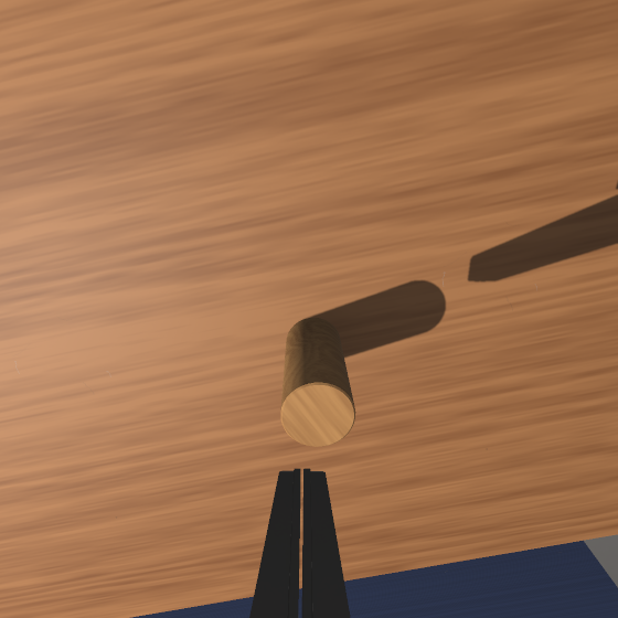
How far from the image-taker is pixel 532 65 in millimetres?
183

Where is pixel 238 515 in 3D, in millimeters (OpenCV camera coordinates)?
(-43, 127, 263)

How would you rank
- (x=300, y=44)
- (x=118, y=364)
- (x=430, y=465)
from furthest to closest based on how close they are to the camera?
(x=430, y=465)
(x=118, y=364)
(x=300, y=44)

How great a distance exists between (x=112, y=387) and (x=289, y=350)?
106 mm

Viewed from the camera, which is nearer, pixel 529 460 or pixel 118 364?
pixel 118 364

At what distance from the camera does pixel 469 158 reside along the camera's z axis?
0.639 ft

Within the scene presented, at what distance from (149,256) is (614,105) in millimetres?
222

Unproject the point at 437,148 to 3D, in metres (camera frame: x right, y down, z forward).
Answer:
(0.058, -0.072, 0.193)

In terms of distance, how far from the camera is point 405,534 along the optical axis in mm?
271

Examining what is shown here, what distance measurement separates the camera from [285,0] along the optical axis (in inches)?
6.81

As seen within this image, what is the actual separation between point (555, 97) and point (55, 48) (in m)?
0.213

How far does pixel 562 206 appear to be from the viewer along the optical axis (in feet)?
0.666

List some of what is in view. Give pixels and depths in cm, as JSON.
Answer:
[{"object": "cylinder", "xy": [316, 385], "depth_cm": 15.7}]

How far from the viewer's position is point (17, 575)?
0.277 m

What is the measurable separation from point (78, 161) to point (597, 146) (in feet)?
0.768

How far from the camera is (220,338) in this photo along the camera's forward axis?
22.3 centimetres

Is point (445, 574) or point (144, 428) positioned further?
point (445, 574)

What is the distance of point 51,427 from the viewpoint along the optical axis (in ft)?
0.785
